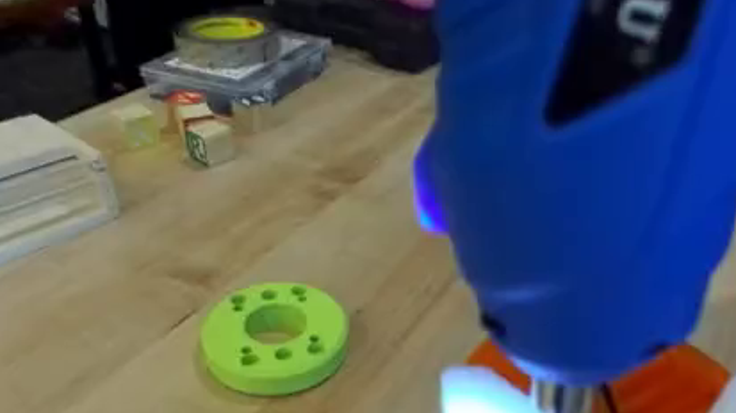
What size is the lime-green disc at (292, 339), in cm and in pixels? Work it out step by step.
Physical size ≈ 8.5 cm
Edges: (202, 339), (346, 339)
Apparent size = 346 − 202 = 144 px
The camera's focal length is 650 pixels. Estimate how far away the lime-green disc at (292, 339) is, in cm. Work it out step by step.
Depth = focal length × physical size / apparent size = 650 × 8.5 / 144 = 38.4 cm
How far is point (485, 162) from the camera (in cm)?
10.3
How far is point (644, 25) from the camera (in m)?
0.087
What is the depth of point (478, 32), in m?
0.098
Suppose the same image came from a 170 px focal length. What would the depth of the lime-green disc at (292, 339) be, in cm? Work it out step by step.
Depth = focal length × physical size / apparent size = 170 × 8.5 / 144 = 10.0 cm
